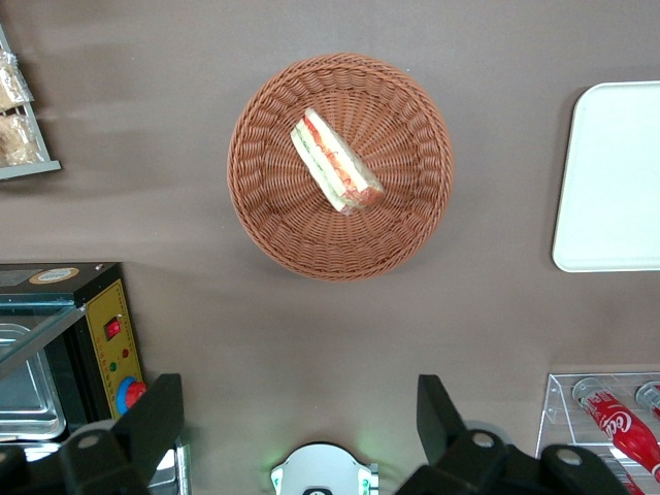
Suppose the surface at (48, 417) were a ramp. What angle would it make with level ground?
Approximately 10 degrees
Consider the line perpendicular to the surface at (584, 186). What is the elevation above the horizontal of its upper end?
Approximately 90 degrees
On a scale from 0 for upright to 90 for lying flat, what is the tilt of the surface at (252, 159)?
Approximately 31 degrees
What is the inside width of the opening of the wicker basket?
Approximately 0.273 meters
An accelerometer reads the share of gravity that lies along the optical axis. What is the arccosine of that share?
Approximately 18 degrees
